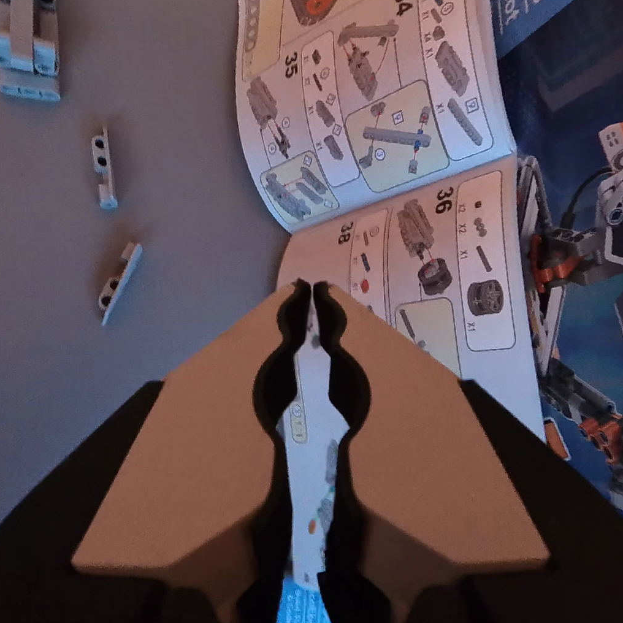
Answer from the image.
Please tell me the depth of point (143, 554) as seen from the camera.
2.5 inches

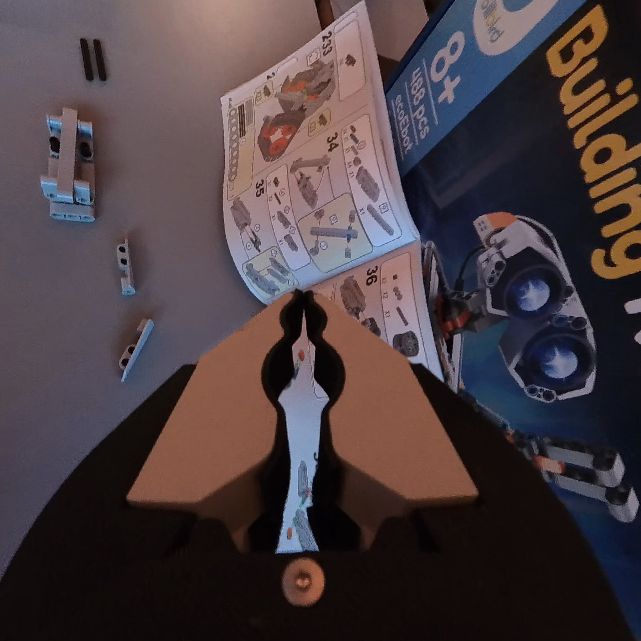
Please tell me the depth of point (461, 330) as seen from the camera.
6.8 inches

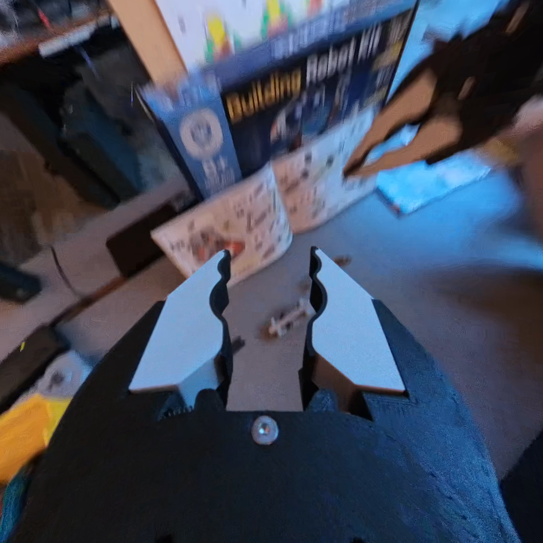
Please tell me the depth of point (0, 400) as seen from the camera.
12.1 inches

